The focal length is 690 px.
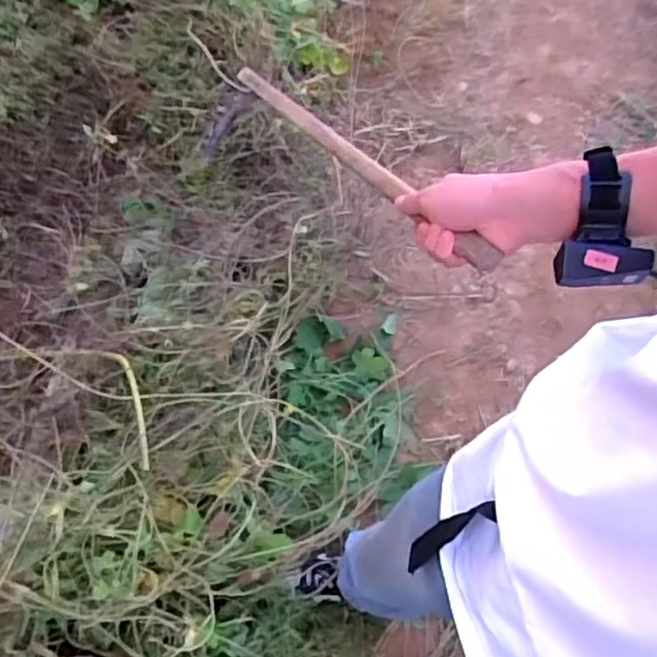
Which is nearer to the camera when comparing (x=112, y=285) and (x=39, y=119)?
(x=112, y=285)

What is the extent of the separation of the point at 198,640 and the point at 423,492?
483 mm

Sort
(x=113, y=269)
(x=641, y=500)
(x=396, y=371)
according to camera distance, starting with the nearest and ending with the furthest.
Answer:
(x=641, y=500)
(x=113, y=269)
(x=396, y=371)

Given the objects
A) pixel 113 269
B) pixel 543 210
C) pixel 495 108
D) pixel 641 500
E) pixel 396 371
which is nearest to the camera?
pixel 641 500

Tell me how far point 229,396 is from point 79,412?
25.1cm

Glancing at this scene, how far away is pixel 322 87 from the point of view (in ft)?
6.170

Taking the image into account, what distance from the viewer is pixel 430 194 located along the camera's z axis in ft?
1.913

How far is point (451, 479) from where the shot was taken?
26.50 inches

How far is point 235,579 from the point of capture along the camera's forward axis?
3.826 feet

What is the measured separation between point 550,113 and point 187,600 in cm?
159.4

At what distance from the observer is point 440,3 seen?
203.4cm

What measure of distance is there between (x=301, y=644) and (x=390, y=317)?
0.740m

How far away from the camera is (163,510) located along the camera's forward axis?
1174mm

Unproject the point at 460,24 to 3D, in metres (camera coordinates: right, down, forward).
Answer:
(0.399, -0.919, 2.074)

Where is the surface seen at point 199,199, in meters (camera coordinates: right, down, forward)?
(-0.288, -0.288, 1.537)

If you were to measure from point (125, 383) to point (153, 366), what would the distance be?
0.053 metres

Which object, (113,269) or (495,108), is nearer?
(113,269)

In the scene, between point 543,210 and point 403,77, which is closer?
point 543,210

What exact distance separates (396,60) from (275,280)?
970mm

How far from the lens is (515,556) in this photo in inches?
18.09

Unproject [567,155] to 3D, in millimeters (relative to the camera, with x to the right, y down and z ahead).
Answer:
(661, -478, 1892)

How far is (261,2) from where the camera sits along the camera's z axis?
5.396ft

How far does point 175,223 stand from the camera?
4.793 feet
